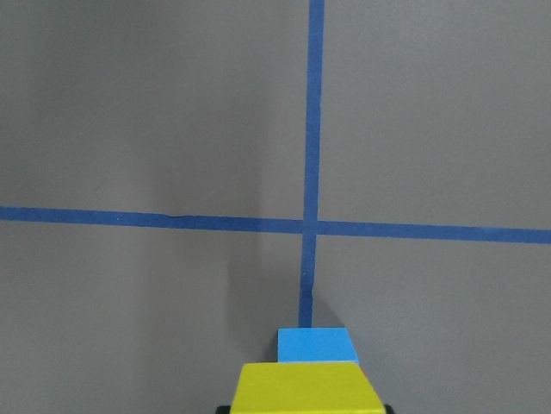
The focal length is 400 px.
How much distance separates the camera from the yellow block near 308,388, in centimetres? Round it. Approximately 15 cm
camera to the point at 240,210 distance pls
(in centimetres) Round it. Approximately 28 cm
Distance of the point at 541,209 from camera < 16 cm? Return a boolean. False
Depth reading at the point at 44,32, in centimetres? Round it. Approximately 27 cm
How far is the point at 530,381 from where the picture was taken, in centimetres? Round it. Approximately 29 cm
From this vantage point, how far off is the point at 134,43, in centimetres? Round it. Approximately 27 cm
